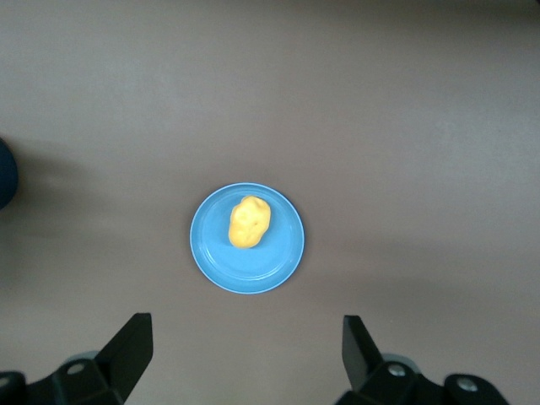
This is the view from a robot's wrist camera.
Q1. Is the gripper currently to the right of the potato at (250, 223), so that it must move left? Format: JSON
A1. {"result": true}

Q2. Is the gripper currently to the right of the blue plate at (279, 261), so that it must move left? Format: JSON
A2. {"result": false}

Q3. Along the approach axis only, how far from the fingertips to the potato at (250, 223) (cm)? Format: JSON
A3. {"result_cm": 37.0}

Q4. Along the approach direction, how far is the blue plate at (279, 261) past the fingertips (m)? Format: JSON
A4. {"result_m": 0.422}

